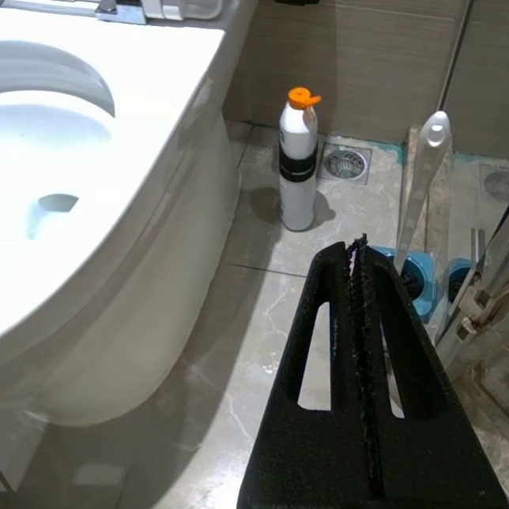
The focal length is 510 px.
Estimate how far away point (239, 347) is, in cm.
81.1
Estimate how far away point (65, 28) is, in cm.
53.2
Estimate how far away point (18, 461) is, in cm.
71.4
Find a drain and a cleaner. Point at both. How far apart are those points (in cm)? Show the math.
Drain: at (344, 163), depth ≈ 104.0 cm
Cleaner: at (299, 119), depth ≈ 73.8 cm
Offset in the image plane ≈ 9.4 cm
Depth offset = 104.0 - 73.8 = 30.2 cm
Straight-line distance = √(offset in the image plane² + depth offset²) = √(9.4² + 30.2²) = 31.6 cm
